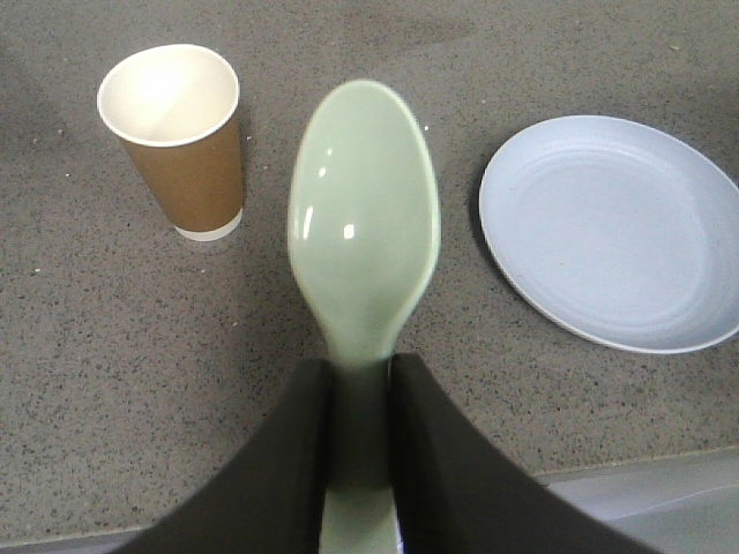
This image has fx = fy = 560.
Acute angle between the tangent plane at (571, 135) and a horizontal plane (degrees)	39
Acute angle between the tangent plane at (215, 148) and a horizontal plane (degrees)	84
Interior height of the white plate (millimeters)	23
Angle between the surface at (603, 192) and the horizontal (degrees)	2
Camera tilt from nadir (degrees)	29
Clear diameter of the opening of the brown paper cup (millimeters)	82
